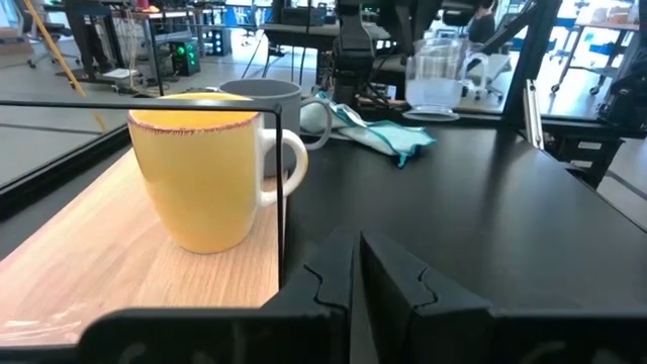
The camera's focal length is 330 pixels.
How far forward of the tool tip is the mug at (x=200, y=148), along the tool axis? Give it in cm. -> roughly 9.3 centimeters
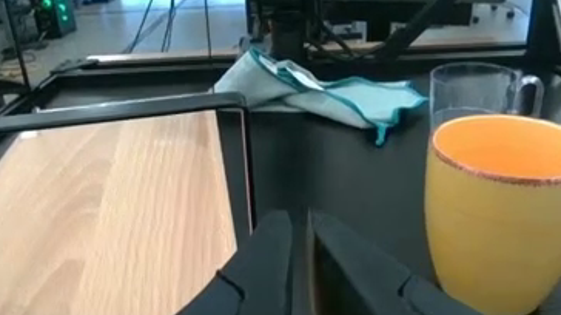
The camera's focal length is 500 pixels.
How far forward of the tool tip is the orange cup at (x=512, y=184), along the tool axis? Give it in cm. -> roughly 12.6 centimeters
